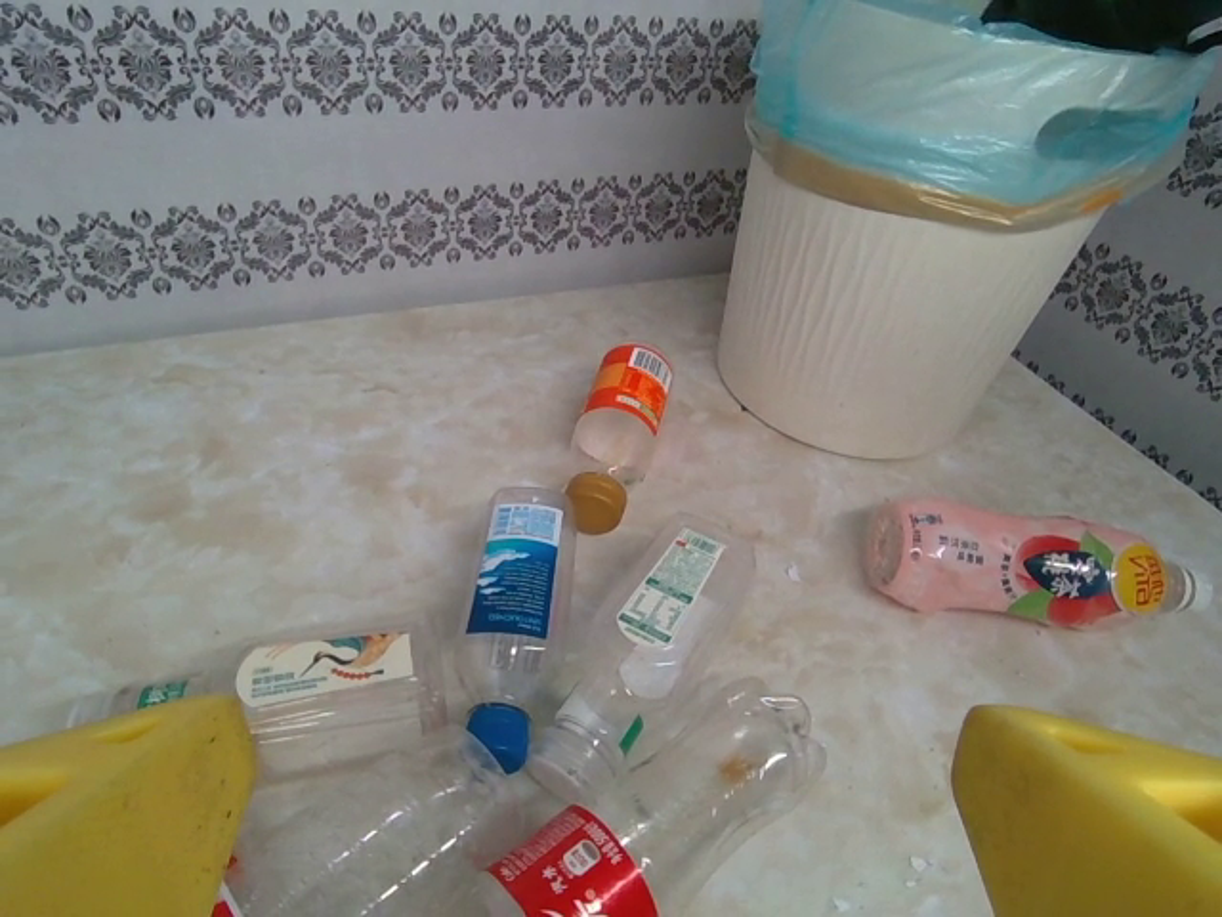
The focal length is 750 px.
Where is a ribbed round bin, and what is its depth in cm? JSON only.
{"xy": [871, 323], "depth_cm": 50.9}
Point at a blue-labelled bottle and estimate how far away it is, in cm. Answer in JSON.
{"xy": [516, 619], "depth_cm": 37.6}
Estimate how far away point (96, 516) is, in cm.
46.7
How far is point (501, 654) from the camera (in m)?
0.37
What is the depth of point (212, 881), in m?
0.09
